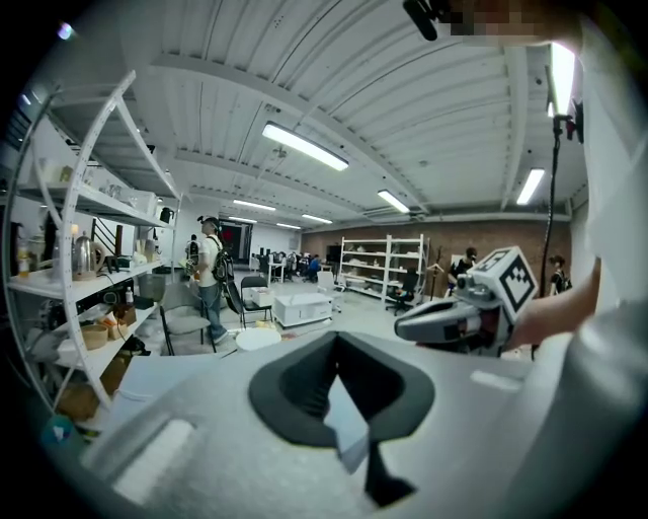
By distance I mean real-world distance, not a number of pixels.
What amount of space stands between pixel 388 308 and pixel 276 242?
4.038 metres

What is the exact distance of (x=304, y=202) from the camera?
4.583 meters

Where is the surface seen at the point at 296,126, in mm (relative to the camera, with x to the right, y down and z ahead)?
(-408, -1487, 1393)

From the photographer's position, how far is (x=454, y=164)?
73.49 inches

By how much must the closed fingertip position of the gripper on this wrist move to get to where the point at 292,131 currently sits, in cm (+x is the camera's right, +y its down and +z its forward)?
(-44.9, -144.3, 126.3)

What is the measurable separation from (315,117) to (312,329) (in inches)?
114.90

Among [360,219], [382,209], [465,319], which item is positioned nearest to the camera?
[465,319]

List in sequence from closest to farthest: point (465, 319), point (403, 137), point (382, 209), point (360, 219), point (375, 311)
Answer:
point (465, 319)
point (403, 137)
point (375, 311)
point (382, 209)
point (360, 219)

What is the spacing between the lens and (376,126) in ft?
4.988

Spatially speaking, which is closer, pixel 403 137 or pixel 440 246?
pixel 403 137

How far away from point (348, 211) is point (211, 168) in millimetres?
3941

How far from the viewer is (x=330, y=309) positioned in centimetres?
287.4

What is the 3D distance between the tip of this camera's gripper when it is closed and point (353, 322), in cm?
300.9

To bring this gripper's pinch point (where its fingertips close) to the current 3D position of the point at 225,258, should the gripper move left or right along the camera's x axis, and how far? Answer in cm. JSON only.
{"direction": "left", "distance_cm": 130.8}

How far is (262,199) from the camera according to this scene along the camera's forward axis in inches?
174.43

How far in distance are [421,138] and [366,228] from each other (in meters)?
3.862

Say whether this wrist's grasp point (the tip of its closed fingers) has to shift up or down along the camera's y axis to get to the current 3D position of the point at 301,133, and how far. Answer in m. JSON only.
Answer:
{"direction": "up", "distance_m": 1.782}

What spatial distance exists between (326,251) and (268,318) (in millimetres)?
3697

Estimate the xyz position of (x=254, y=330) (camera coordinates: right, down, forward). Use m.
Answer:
(-0.255, 0.242, 0.443)

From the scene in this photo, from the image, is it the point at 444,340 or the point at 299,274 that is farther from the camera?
the point at 299,274

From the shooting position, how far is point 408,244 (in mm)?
4278

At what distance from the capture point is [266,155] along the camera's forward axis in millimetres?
2297

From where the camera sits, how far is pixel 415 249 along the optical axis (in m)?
4.117

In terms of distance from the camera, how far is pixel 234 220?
4.530 metres

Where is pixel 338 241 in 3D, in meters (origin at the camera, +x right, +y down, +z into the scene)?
(0.247, -0.596, 5.738)

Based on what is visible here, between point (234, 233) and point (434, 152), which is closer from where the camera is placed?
point (434, 152)

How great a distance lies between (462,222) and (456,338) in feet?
15.144
